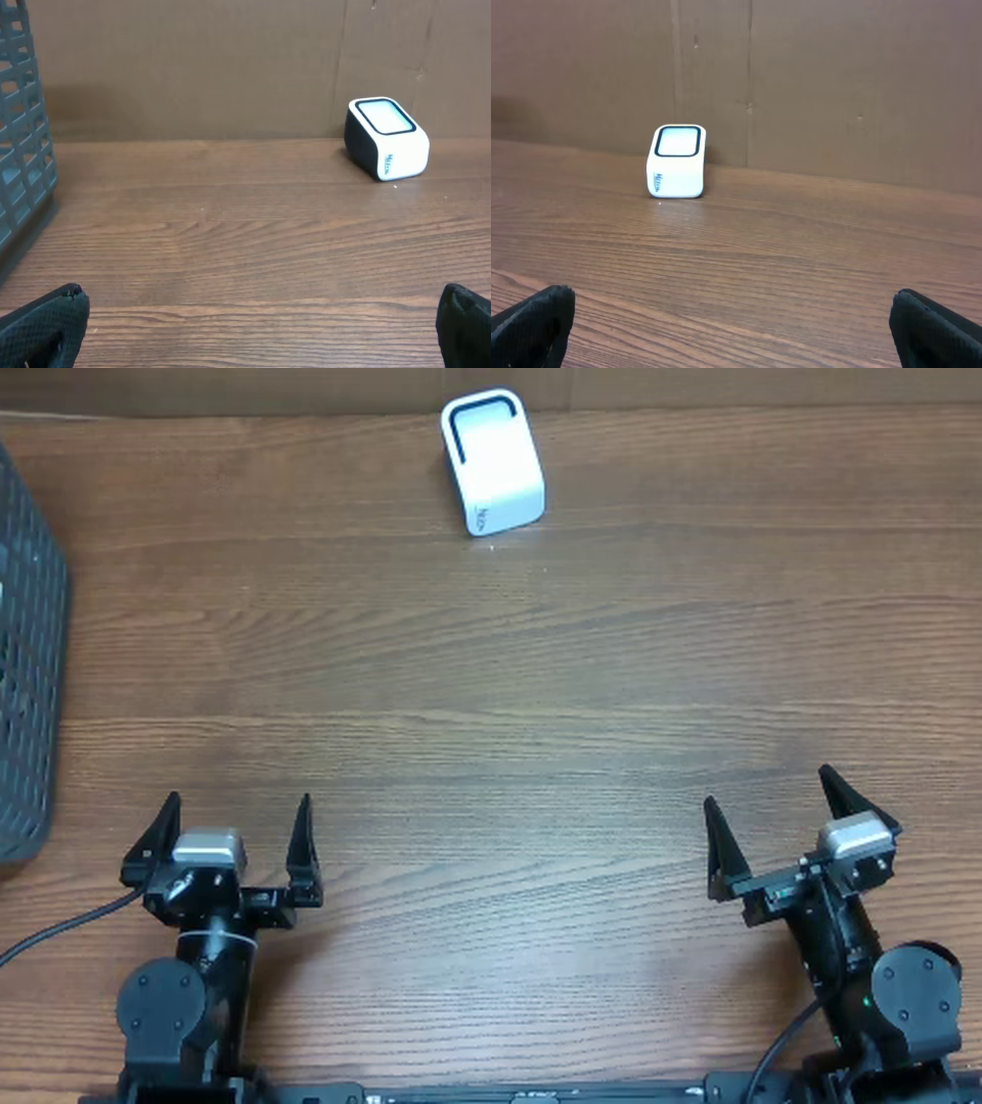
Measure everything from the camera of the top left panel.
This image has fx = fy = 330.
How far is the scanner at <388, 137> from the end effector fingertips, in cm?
43.2 centimetres
